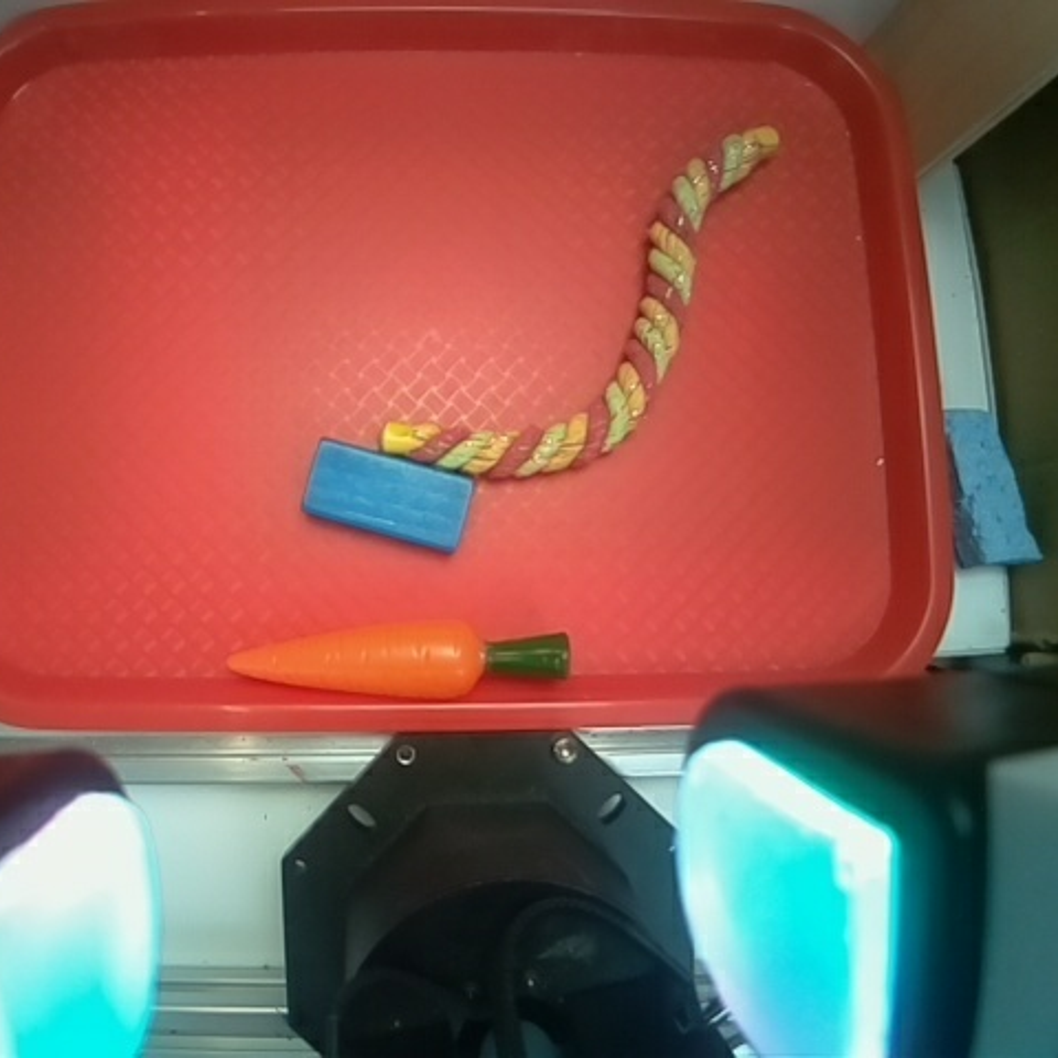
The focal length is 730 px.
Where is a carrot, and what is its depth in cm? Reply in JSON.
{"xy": [395, 660], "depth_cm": 26.8}
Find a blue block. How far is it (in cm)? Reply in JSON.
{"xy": [386, 494], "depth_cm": 27.6}
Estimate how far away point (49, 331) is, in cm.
29.0
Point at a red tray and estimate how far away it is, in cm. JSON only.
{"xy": [199, 177], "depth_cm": 29.5}
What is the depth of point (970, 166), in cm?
30.2
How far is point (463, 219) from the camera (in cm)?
29.6
